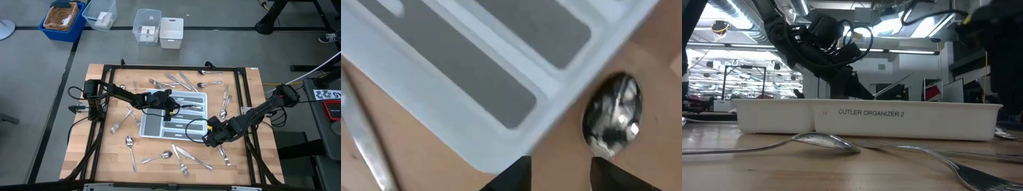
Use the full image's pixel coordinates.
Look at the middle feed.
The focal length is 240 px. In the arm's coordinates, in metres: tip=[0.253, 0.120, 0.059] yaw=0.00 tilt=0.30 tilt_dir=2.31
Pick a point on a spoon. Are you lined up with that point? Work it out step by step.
Spoon: at (613, 115)
Going straight down, the gripper lands at: (574, 139)
Gap right in the image ≈ 0.027 m
Gap up in the image ≈ 0.018 m
Image right, in the arm's axes = (cos(yaw), sin(yaw)) = (cos(0.00), sin(0.00)) = (1.000, 0.000)
Image up, in the arm's axes = (-sin(yaw), cos(yaw)) = (0.000, 1.000)
Move = gap right * image right + gap up * image up = 0.027 * (1.000, 0.000) + 0.018 * (0.000, 1.000) = (0.027, 0.018) m
Target = tip + move = (0.253, 0.120) + (0.027, 0.018) = (0.280, 0.138) m
Distance to move = sqrt(0.027^2 + 0.018^2) = 0.032 m
Lined up (within 0.02 m)? 0.032 >= 0.02, so no
